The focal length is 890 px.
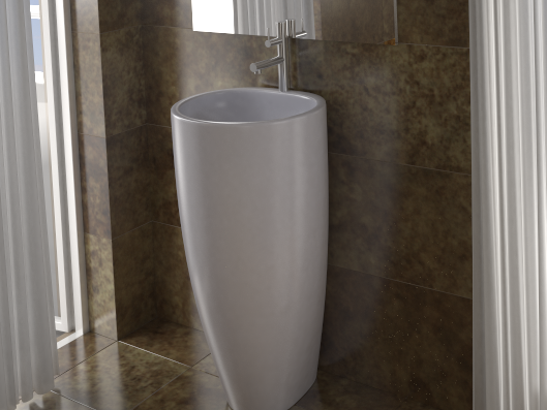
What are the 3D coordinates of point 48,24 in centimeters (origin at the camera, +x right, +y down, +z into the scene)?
(-78, -61, 305)

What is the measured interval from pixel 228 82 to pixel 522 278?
3.57 feet

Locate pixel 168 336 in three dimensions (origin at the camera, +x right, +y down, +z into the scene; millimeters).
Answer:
(-366, 433, 3361)

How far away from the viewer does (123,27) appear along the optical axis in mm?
3067

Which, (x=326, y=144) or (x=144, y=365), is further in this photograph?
(x=144, y=365)

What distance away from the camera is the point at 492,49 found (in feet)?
7.86

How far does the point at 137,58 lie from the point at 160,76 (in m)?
0.11

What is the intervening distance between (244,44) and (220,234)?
66 cm

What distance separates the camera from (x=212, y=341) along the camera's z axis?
2806mm

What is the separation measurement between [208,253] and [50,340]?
67cm

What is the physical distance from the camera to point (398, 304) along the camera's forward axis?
2.85 meters

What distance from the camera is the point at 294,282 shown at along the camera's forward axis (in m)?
2.67

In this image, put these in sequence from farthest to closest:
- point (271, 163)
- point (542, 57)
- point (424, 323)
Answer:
point (424, 323)
point (271, 163)
point (542, 57)

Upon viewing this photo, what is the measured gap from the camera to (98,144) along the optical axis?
3.13 m

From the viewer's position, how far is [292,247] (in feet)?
8.60

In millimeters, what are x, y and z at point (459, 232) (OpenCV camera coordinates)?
(524, 72, 2649)

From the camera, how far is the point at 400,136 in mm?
2660

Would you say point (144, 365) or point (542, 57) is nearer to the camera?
point (542, 57)

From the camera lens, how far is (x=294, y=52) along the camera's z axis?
2.79 m

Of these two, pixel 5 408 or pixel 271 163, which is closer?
pixel 271 163

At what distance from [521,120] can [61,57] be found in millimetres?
1578

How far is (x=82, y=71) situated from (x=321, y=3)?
0.92 metres

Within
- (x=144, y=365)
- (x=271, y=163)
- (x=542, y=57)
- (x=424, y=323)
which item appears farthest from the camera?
(x=144, y=365)
